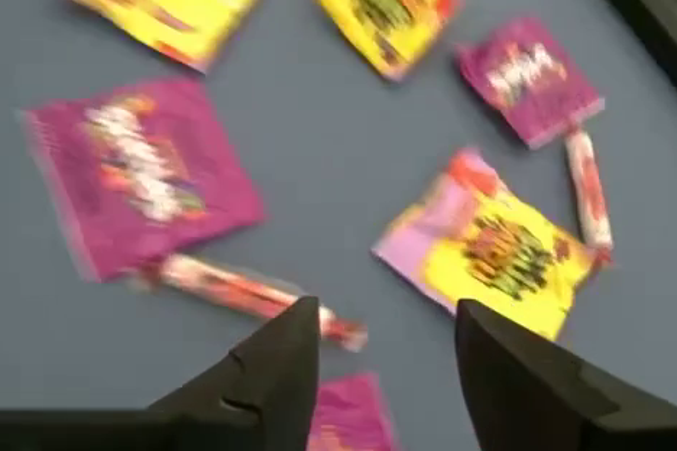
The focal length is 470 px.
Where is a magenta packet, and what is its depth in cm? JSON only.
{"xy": [146, 178], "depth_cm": 19.2}
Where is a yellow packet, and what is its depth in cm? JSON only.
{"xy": [512, 265], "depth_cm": 21.0}
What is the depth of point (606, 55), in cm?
30.0
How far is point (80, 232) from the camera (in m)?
0.180
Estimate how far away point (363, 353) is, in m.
0.189
